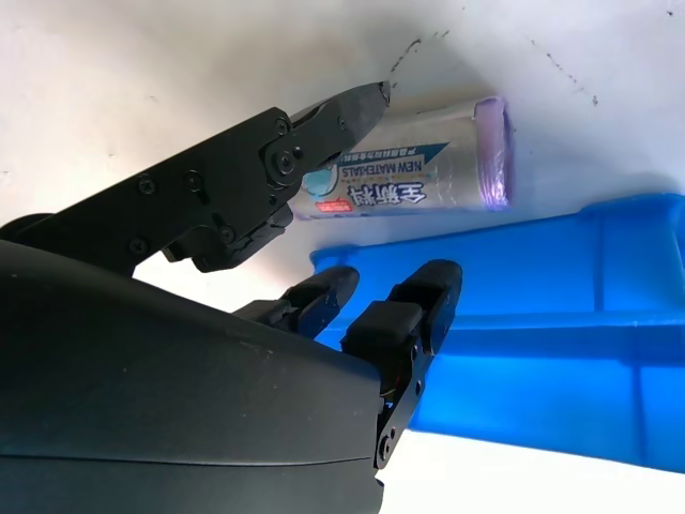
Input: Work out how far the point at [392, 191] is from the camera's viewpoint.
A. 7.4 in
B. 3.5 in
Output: A
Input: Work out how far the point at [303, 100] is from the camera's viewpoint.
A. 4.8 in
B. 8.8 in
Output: B
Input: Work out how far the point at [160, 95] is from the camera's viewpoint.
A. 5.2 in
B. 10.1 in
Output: B
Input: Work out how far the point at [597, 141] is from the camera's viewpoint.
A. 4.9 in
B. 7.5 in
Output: B
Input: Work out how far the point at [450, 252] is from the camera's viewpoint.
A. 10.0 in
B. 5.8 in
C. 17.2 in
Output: A
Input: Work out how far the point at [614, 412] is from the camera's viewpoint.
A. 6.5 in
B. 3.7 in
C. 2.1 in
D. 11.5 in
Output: D
